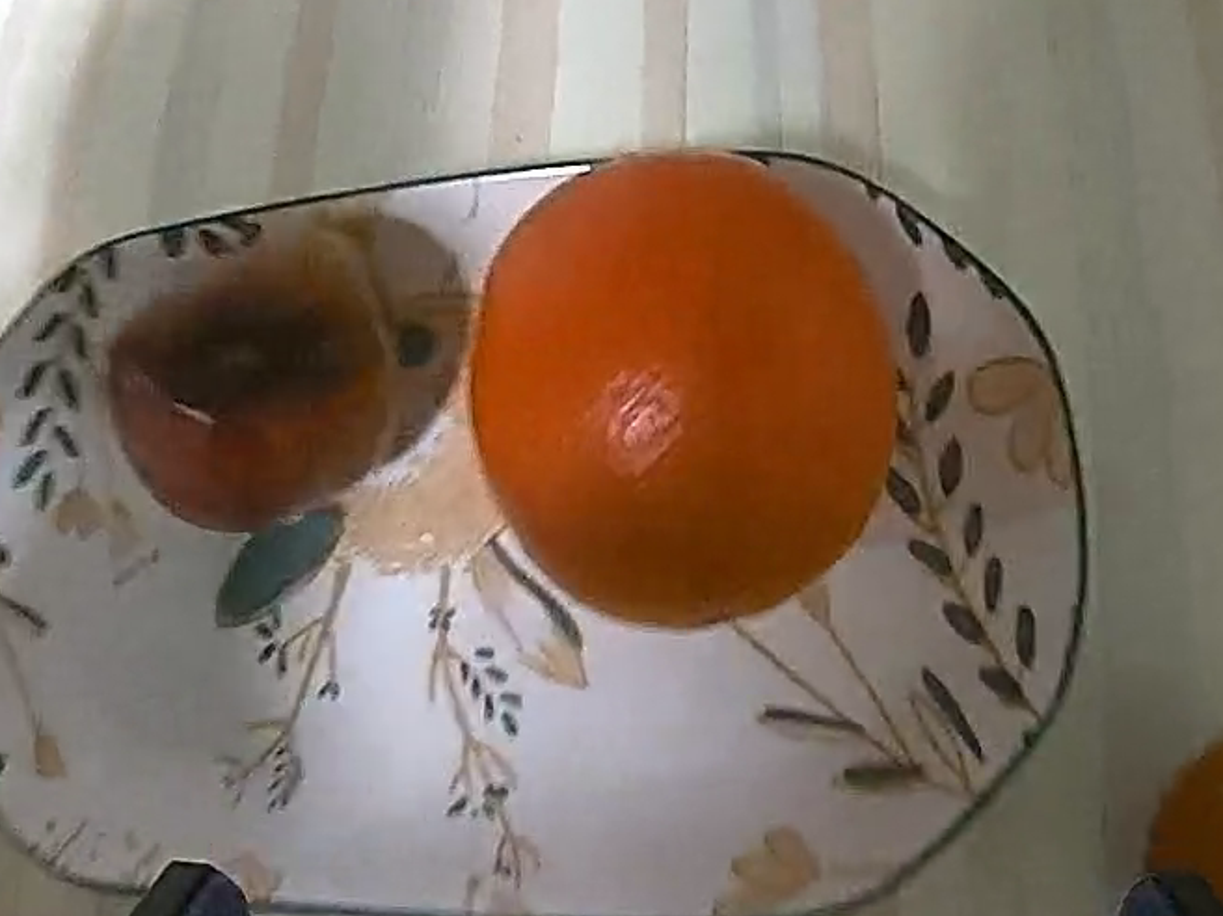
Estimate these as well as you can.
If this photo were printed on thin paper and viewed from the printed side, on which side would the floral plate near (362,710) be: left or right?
Left.
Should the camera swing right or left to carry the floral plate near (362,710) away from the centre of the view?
Right.
